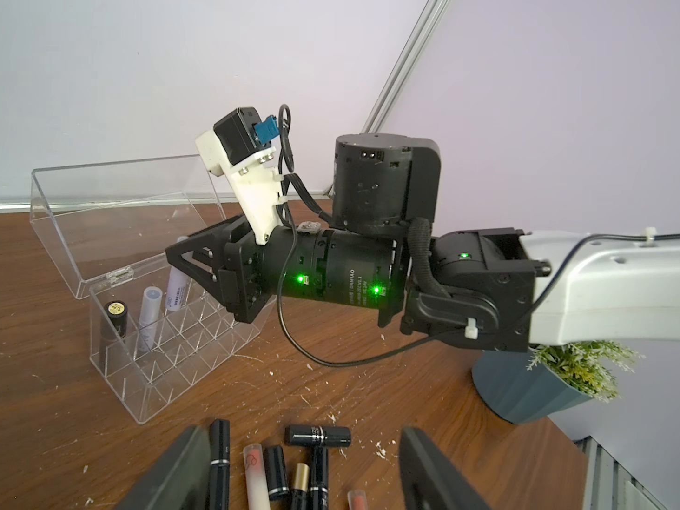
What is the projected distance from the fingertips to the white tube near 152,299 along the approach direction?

Around 7.9 inches

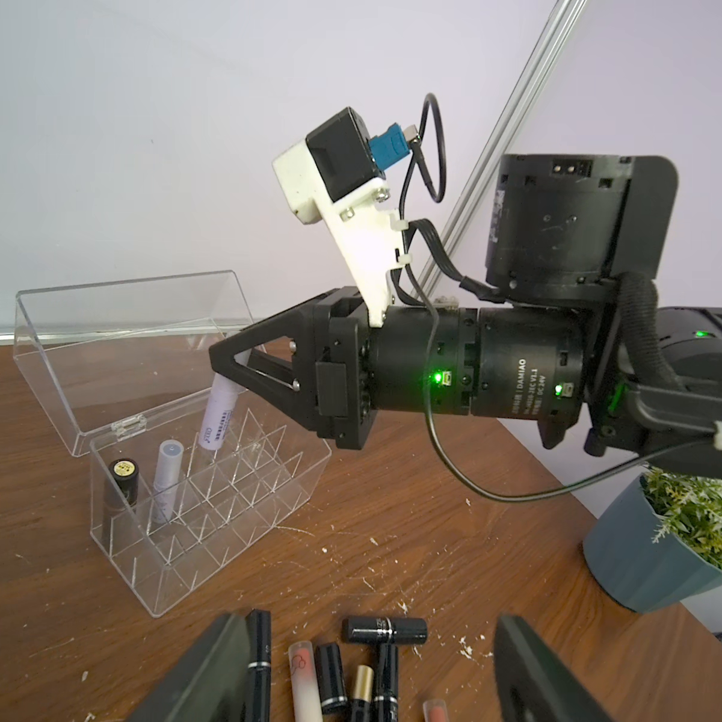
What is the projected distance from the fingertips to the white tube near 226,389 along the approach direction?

Around 6.7 inches

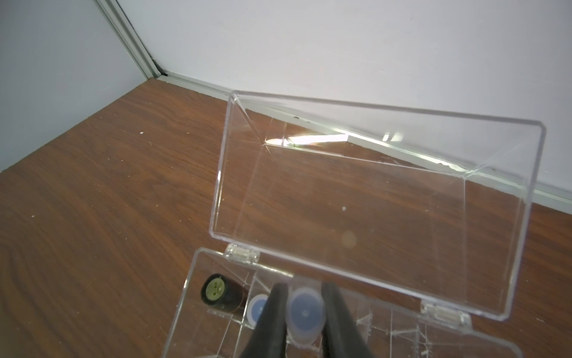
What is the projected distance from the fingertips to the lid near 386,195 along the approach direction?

Around 6.6 inches

